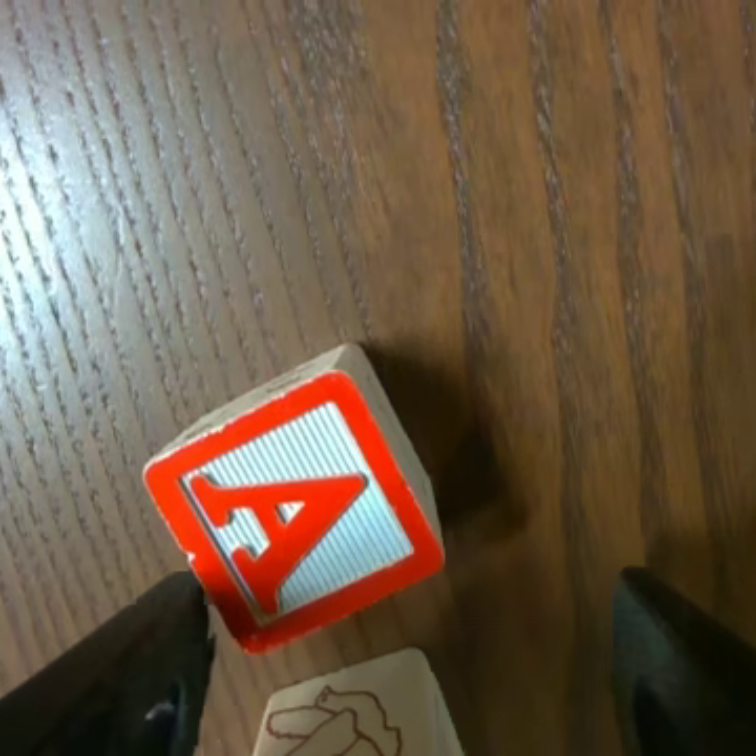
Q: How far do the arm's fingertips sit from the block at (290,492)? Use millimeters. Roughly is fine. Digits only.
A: 26
